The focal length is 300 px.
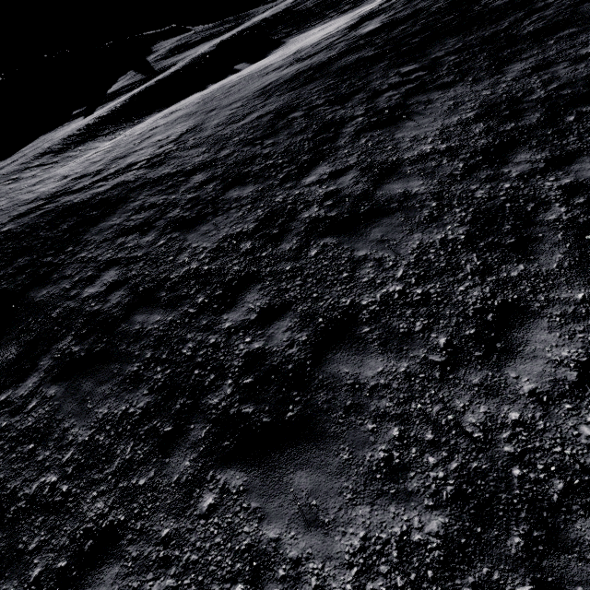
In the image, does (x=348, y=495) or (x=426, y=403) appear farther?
(x=426, y=403)

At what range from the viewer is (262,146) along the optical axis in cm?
937

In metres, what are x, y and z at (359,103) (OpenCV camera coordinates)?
(2.02, -5.94, 9.16)

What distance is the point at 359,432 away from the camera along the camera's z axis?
3.49 meters

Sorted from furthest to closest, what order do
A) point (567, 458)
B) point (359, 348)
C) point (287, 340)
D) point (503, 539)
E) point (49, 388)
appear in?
point (49, 388)
point (287, 340)
point (359, 348)
point (567, 458)
point (503, 539)

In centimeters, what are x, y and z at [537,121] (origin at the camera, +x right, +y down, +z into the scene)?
(506, -362, 614)

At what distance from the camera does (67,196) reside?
448 inches

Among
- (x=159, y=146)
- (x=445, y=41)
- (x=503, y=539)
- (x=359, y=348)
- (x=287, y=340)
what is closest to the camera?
(x=503, y=539)

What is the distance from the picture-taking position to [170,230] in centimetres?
765

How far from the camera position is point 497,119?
6.57 meters

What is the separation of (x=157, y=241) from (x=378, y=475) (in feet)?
22.9

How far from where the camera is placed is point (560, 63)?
7211 millimetres

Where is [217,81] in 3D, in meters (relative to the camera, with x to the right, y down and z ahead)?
(-6.32, -17.32, 23.94)

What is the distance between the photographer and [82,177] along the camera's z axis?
43.2 feet

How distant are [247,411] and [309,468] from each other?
1113mm

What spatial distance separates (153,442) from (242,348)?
179 cm

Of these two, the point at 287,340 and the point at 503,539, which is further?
the point at 287,340

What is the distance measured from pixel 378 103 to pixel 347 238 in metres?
5.83

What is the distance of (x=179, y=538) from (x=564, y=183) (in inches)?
300

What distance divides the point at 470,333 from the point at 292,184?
5.33 m

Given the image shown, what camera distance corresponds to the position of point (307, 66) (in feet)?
43.6

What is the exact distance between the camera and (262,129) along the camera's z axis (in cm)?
1020

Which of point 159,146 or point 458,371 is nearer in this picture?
point 458,371
